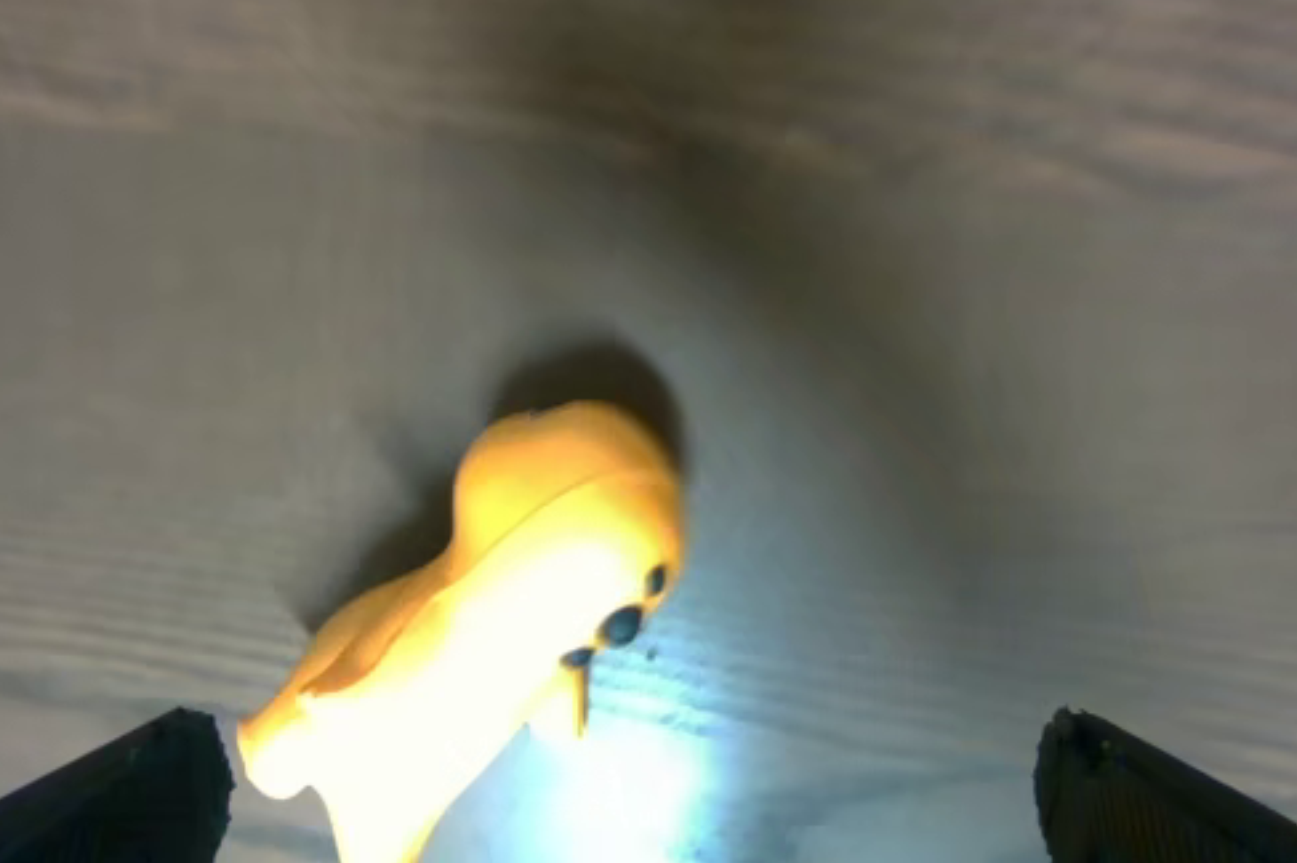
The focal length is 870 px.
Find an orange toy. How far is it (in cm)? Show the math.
Location: (446, 661)
Opposite edges: (333, 823), (651, 440)
Size in the image = √((651 - 333)² + (823 - 440)²) = 498 px
Physical size ≈ 13.1 cm
Depth = focal length × physical size / size in the image = 870 × 13.1 / 498 = 22.9 cm
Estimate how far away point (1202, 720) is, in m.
0.269
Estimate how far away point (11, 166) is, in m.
0.276
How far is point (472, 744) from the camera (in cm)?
22.5
